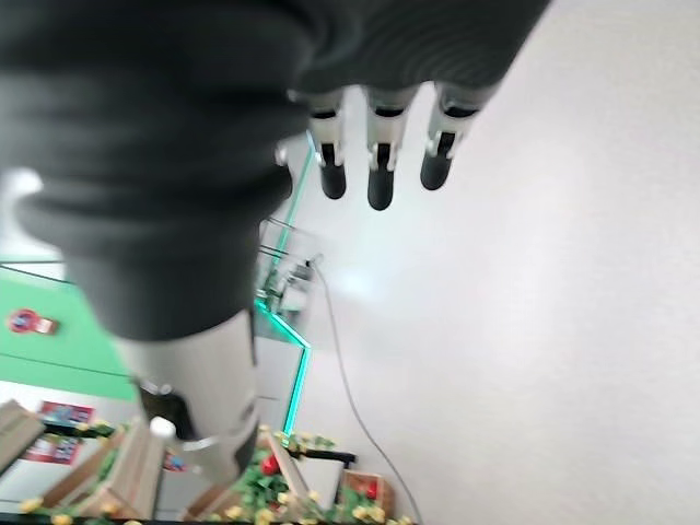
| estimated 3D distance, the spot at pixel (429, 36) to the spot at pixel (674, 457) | 875 mm. |
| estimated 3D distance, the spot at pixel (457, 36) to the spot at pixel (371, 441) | 1567 mm. |
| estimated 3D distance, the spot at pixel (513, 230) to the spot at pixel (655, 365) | 537 mm. |
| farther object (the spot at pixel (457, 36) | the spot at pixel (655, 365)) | The spot at pixel (655, 365). |
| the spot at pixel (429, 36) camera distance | 80 mm. |
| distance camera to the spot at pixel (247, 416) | 111 mm. |
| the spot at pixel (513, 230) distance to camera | 1101 mm. |
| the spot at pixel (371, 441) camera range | 1456 mm. |
